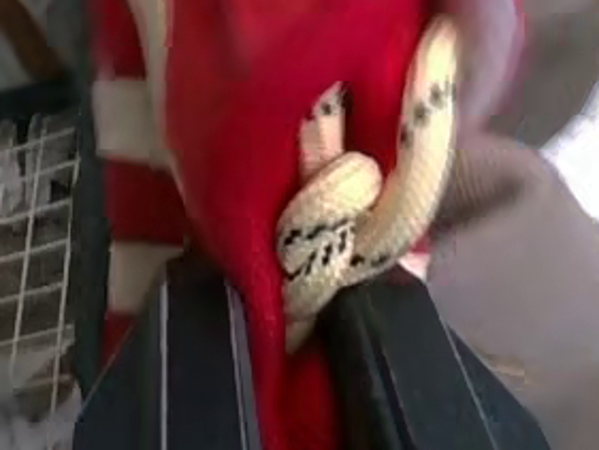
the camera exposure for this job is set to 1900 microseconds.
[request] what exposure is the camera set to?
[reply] the camera exposure is set to 1900 microseconds.
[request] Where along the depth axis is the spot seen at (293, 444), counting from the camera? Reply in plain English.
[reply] The estimated depth of the spot seen at (293, 444) from the camera is 7.2 cm.
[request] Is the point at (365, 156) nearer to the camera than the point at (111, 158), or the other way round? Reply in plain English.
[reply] Of the point at (111, 158) and the point at (365, 156), the camera is closer to the point at (365, 156).
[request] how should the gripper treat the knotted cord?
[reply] grip it gently and don't yank the knot
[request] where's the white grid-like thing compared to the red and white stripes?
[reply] the white grid is to the left of the red and white stripes.
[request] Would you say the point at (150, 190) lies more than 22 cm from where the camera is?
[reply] No.
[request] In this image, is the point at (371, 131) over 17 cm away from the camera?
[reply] No.
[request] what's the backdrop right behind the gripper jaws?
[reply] it's mostly bright red fabric, with some red and white stripes off to the left.
